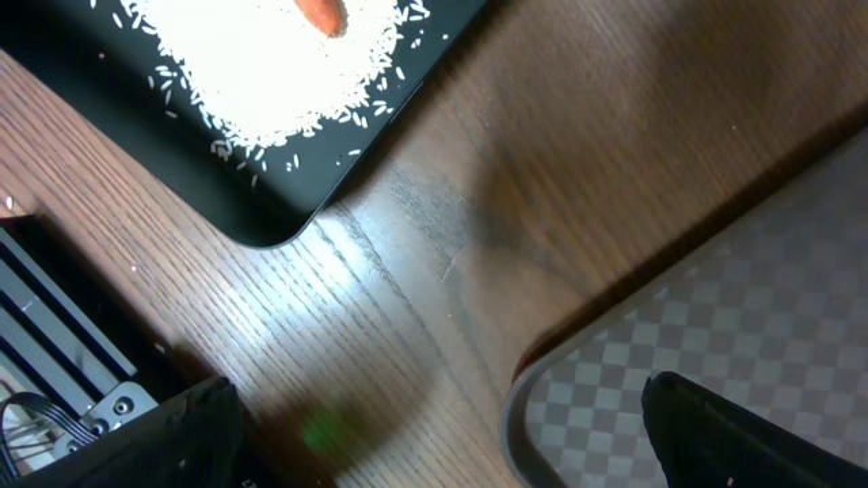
Prompt: Would the gripper have to move left or right to meet the black tray at <91, 58>?
Response: left

Prompt: how far in front of the tool tip is the black tray at <91, 58>, along the approach
I need it in centimetres.
Response: 16.5

Prompt: Up or down from the gripper's aim in the wrist cam: how far to the black tray at <91, 58>? I need it in centimetres. Use signs: + is up.
Response: 6.0

